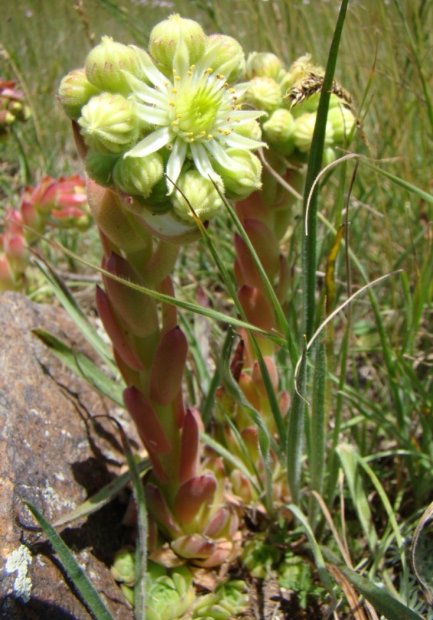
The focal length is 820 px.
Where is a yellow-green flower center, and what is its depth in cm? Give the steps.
Location: (197, 109)
Endpoints: (185, 138), (209, 71)
Span in pixels = √((209 - 185)² + (138 - 71)²) = 71 px
Physical span ≈ 1.2 cm
Distance from the camera = focal length × physical span / span in pixels = 820 × 1.2 / 71 = 13.9 cm
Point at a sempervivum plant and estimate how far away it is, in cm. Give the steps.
Location: (146, 199)
Endpoints: (155, 29), (178, 562)
Span in pixels = √((178 - 155)² + (562 - 29)²) = 533 px
Physical span ≈ 9.4 cm
Distance from the camera = focal length × physical span / span in pixels = 820 × 9.4 / 533 = 14.5 cm
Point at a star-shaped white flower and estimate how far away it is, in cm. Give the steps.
Location: (192, 113)
Endpoints: (137, 47), (229, 168)
Span in pixels = √((229 - 137)² + (168 - 47)²) = 152 px
Physical span ≈ 2.6 cm
Distance from the camera = focal length × physical span / span in pixels = 820 × 2.6 / 152 = 14.0 cm
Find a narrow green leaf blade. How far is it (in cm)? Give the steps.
Location: (83, 367)
Endpoints: (33, 329), (123, 400)
Span in pixels = √((123 - 33)² + (400 - 329)²) = 115 px
Physical span ≈ 2.6 cm
Distance from the camera = focal length × physical span / span in pixels = 820 × 2.6 / 115 = 18.5 cm
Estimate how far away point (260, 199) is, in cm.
17.7
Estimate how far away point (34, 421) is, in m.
0.170
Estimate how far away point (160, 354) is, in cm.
15.8
